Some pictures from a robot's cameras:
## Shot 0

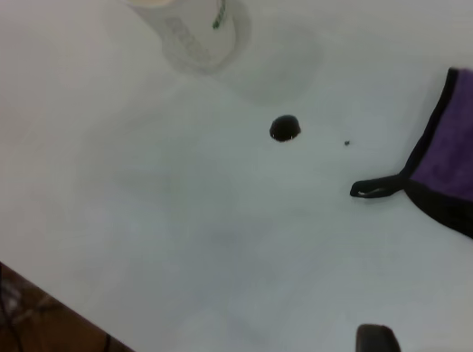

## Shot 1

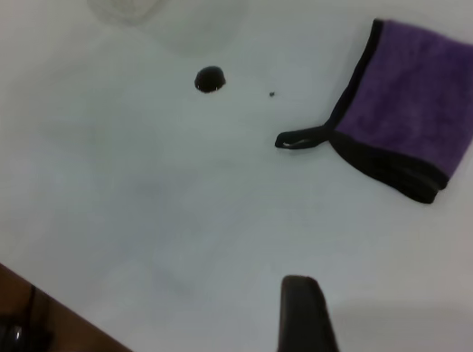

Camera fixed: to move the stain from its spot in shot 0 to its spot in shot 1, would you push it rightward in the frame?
no
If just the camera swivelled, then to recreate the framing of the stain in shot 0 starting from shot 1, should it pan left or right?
left
